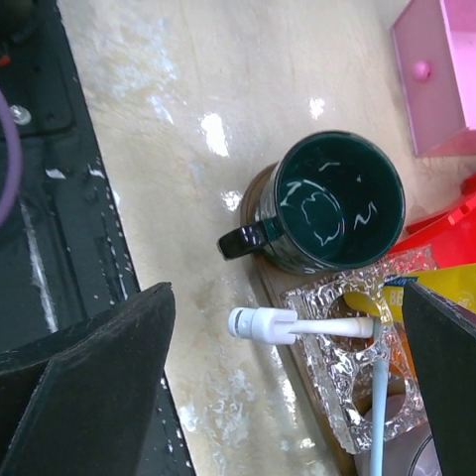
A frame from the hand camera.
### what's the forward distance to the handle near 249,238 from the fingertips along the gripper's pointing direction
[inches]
2.8 inches

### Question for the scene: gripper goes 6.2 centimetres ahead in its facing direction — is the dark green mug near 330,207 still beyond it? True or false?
True

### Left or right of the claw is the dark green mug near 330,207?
Right

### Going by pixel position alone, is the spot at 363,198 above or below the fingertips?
Above

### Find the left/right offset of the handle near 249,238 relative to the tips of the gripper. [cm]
2.4 centimetres to the left

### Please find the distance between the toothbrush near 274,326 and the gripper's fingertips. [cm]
2.5 centimetres

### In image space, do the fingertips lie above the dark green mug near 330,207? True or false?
False

